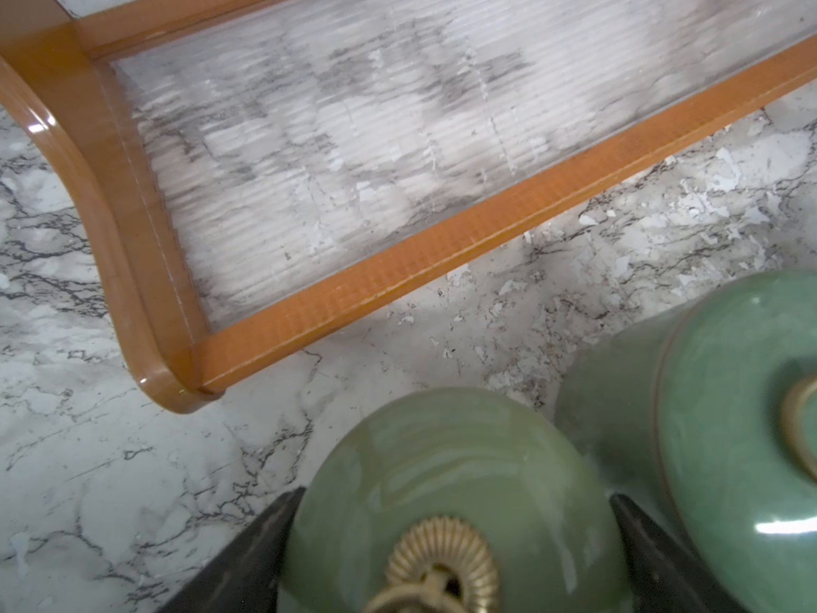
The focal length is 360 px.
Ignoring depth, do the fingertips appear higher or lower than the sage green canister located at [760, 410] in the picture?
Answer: lower
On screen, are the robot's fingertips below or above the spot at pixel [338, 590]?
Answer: above
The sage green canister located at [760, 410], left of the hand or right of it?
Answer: right
